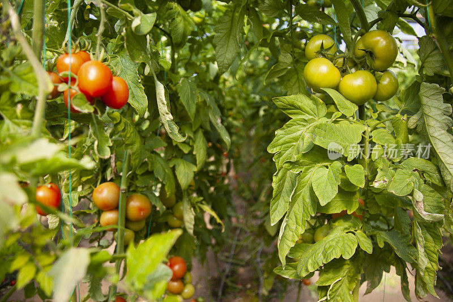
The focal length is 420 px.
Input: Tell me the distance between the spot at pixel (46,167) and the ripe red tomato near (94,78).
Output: The direct distance between the spot at pixel (46,167) and the ripe red tomato near (94,78) works out to 16.1 centimetres.
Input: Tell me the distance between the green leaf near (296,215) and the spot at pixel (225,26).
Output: The direct distance between the green leaf near (296,215) and the spot at pixel (225,26) works out to 45.8 centimetres.
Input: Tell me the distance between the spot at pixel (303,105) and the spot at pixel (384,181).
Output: The direct distance between the spot at pixel (303,105) and the spot at pixel (384,181) works out to 18.8 centimetres.
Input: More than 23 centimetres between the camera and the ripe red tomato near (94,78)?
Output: yep
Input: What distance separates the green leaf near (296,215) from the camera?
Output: The green leaf near (296,215) lies at roughly 71.5 centimetres from the camera.
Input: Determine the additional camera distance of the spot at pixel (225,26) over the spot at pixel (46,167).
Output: The additional distance from the camera to the spot at pixel (225,26), beyond the spot at pixel (46,167), is 50.1 centimetres.
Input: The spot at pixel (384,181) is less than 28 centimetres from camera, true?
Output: nope
